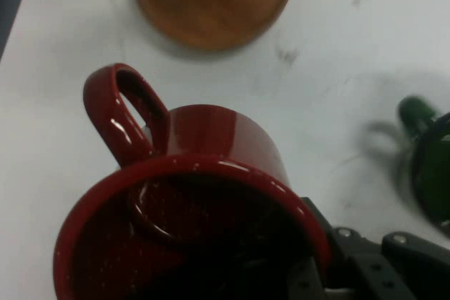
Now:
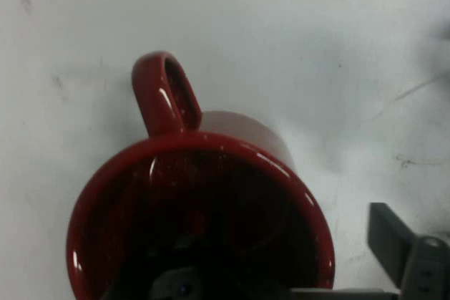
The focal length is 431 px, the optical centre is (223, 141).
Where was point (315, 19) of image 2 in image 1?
[296, 106]
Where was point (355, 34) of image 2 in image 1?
[319, 116]
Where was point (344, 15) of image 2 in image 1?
[313, 105]
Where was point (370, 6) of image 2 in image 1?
[329, 102]
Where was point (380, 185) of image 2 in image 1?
[333, 214]
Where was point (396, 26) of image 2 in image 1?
[344, 114]
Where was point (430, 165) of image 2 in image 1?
[366, 204]
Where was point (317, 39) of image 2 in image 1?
[296, 117]
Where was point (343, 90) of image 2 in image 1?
[311, 149]
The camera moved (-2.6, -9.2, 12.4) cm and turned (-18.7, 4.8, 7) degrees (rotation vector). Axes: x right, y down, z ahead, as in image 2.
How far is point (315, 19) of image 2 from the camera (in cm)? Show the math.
Same point in image 1: (296, 106)
Lens distortion: small
Corrected for the turn = (296, 106) rotated by (18.7, -4.8, -7) degrees = (250, -51)
Disparity in y = -51 - 19 = -70 px
Pixels from centre = -51 - 141 = -192 px
Depth = (focal length · move down - pixels from centre · move ahead) / disparity = (431 · (-9.2) - (-192) · 12.4) / (-70) = (-3965.2 - (-2380.8)) / (-70) = -1584.4 / (-70) = 22.6 cm
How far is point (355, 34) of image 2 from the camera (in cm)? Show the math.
Same point in image 1: (319, 116)
Lens distortion: small
Corrected for the turn = (319, 116) rotated by (18.7, -4.8, -7) degrees = (275, -42)
Disparity in x = 275 - 355 = -80 px
Pixels from centre = 275 - 223 = 52 px
Depth = (focal length · move right - pixels from centre · move ahead) / disparity = (431 · (-2.6) - 52 · 12.4) / (-80) = (-1120.6 - 644.8) / (-80) = -1765.4 / (-80) = 22.1 cm
